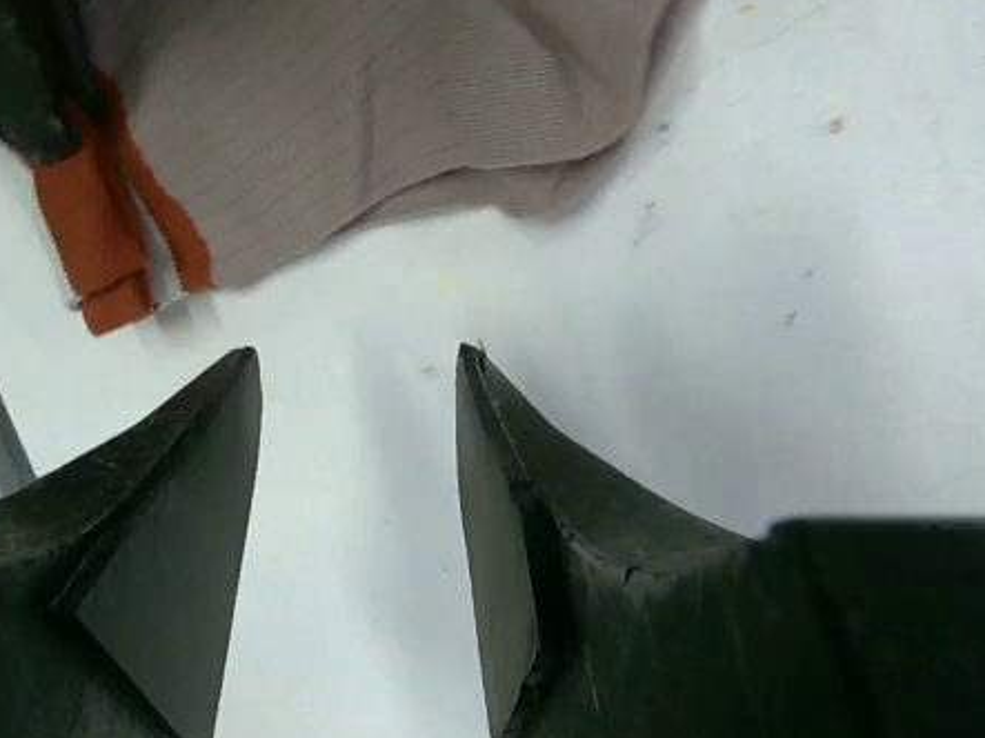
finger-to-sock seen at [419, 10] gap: 8.3 cm.
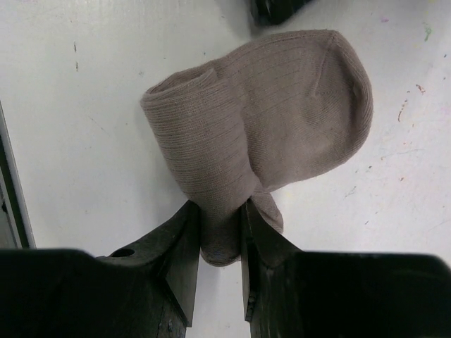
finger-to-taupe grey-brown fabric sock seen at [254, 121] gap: 4.6 cm.
